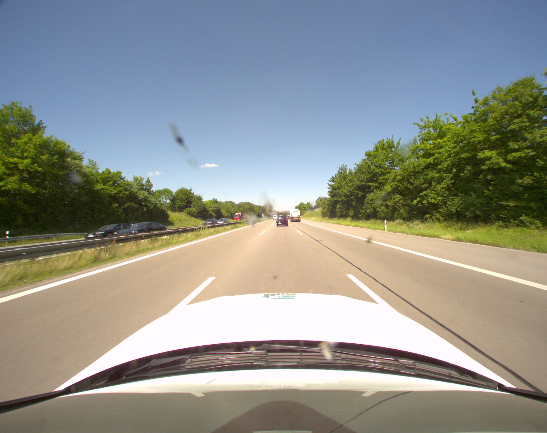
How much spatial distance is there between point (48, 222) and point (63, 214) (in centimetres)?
198

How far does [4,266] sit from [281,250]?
8205 mm

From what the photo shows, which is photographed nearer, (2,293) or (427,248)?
(2,293)

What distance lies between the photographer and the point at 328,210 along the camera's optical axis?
63.8m

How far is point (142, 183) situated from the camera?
150ft

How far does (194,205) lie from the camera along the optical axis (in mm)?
75342

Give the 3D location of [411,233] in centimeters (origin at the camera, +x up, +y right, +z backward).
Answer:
(-137, 1040, -1583)

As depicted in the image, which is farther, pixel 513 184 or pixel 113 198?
pixel 113 198

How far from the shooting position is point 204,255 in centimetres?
829

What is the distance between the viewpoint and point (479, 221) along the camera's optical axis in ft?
48.6

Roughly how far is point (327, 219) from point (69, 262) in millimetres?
51480

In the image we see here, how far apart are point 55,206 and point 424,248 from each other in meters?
40.2

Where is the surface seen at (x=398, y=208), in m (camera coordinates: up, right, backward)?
(0.73, 14.60, -24.62)

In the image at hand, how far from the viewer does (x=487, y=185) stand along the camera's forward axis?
47.8 feet

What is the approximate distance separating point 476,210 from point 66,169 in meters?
46.3

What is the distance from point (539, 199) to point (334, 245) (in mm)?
12528

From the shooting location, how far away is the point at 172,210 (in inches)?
2972

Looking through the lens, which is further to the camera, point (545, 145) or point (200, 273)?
point (545, 145)

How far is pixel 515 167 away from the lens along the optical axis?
12367mm

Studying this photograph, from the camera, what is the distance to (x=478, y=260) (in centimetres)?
657

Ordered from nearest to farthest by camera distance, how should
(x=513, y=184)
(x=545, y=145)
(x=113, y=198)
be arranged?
(x=545, y=145) < (x=513, y=184) < (x=113, y=198)

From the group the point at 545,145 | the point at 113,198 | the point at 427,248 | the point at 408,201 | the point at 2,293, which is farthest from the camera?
the point at 113,198

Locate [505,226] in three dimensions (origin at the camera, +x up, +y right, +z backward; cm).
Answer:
(-69, 1428, -1281)
